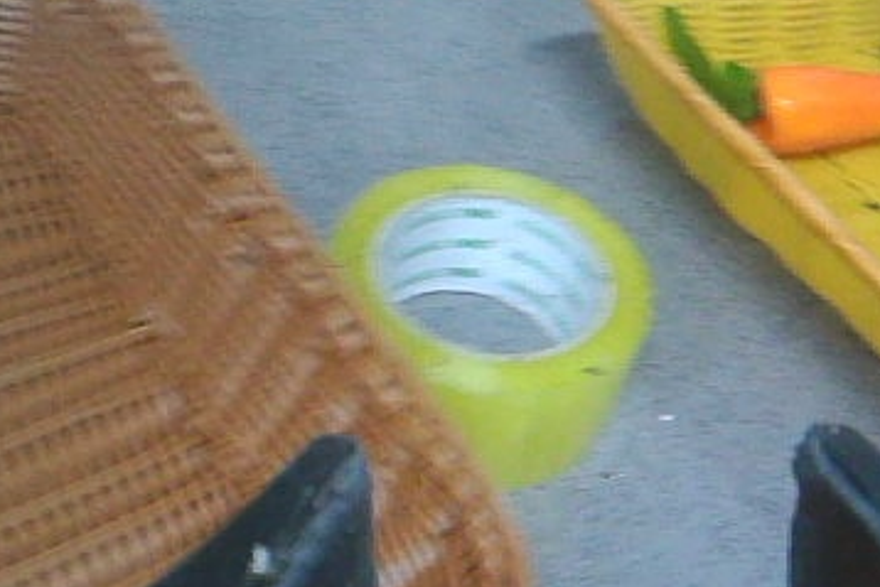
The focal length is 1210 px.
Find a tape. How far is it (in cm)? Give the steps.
Pixel: (478, 239)
Opposite edges: (421, 169), (606, 418)
Apparent size = sqrt((606 - 421)^2 + (418 - 169)^2) = 310 px
Actual size ≈ 11.0 cm
Depth = focal length * actual size / apparent size = 1210 * 11.0 / 310 = 42.9 cm
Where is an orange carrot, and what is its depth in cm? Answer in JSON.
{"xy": [817, 106], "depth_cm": 54.2}
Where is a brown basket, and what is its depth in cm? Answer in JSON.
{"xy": [74, 327], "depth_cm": 38.6}
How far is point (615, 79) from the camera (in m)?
0.593
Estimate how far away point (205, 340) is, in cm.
37.8
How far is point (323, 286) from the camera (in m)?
0.355
